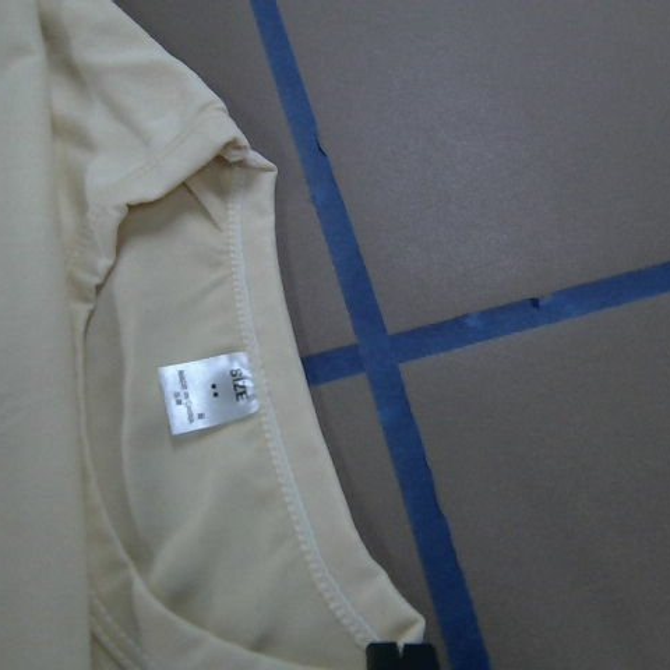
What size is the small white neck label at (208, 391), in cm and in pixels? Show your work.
Real size ~ 2.6 cm
Edge pixels: (165, 401), (251, 382)
Size in pixels = sqrt((251 - 165)**2 + (401 - 382)**2) = 88 px
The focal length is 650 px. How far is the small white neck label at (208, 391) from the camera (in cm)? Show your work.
Depth = focal length * real size / size in pixels = 650 * 2.6 / 88 = 19.2 cm
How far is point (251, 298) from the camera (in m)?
0.20
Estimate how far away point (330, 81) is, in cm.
24.0
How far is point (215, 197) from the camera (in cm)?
22.1
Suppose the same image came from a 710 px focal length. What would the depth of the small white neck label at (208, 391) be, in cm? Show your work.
Depth = focal length * real size / size in pixels = 710 * 2.6 / 88 = 21.0 cm
